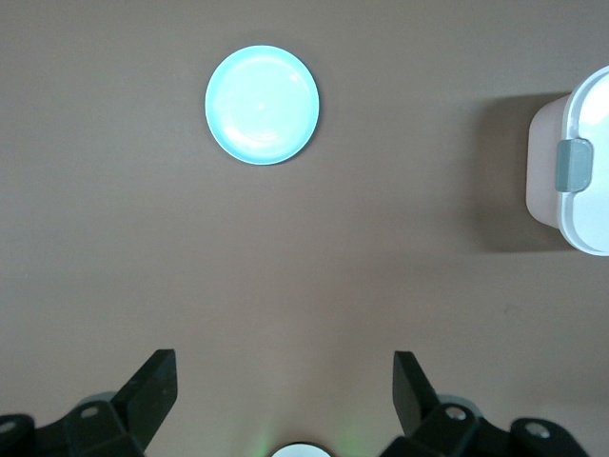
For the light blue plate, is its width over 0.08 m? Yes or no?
yes

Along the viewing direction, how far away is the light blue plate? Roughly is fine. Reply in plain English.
Seen from the camera, the light blue plate lies at a depth of 0.60 m.

